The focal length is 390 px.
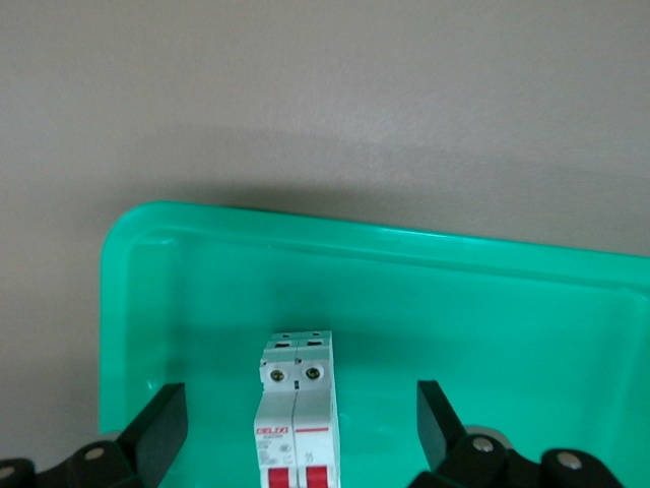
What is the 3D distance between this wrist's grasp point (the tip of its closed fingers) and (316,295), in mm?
74

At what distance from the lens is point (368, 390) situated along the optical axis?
0.792ft

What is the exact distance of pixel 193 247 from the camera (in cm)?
22.7

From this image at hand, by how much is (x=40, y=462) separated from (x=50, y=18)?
27.5 centimetres

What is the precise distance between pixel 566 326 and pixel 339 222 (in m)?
0.15

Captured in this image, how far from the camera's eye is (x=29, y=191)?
0.744 feet

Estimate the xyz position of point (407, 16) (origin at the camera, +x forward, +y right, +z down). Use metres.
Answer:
(0.204, 0.042, -0.120)

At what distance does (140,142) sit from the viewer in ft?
0.72

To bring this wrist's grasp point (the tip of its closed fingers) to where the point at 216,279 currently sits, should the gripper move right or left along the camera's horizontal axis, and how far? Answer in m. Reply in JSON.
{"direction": "left", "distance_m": 0.054}

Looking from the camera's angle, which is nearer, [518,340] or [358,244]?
[358,244]

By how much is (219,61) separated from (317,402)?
0.18m

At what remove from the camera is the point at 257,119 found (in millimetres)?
216

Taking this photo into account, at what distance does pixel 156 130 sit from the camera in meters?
0.22

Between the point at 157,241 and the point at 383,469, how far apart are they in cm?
19.9

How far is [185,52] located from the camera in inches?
8.28

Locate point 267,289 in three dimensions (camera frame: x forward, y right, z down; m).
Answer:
(0.231, -0.035, 0.026)

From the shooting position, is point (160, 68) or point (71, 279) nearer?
point (160, 68)

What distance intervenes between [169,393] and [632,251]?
0.25 metres

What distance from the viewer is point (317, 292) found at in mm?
230

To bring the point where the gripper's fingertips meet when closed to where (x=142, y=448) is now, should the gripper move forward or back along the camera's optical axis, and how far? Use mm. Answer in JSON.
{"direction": "back", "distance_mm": 49}

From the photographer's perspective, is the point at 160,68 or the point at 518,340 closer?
the point at 160,68

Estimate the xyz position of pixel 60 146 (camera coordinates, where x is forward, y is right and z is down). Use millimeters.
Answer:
(221, -152, -56)

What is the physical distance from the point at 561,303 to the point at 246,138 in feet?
0.67

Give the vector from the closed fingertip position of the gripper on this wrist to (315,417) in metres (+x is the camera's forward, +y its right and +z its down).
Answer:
(0.009, 0.005, 0.016)

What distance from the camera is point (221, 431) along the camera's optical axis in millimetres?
250
